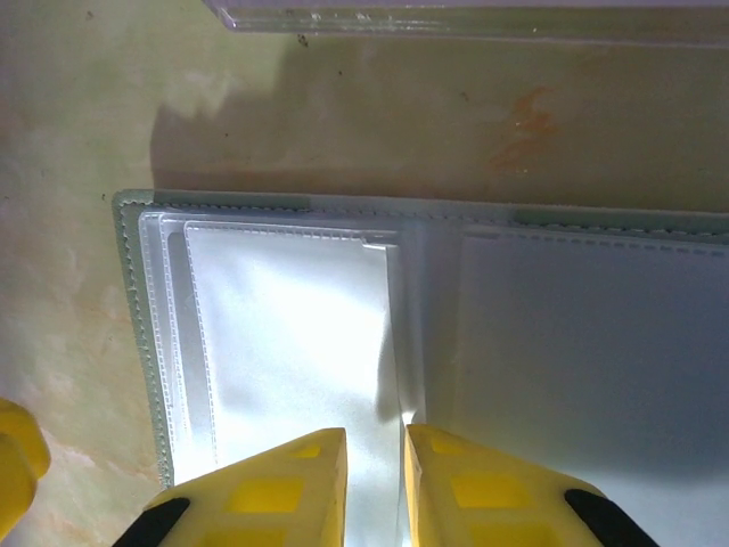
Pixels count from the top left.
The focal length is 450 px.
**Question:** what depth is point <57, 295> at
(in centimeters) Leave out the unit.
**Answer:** 15.2

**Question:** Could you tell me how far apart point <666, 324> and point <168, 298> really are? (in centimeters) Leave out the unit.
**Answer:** 10.8

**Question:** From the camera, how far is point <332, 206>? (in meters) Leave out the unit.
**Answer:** 0.098

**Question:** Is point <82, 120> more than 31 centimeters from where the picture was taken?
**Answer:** No.

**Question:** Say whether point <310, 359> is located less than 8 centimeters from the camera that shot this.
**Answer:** No.

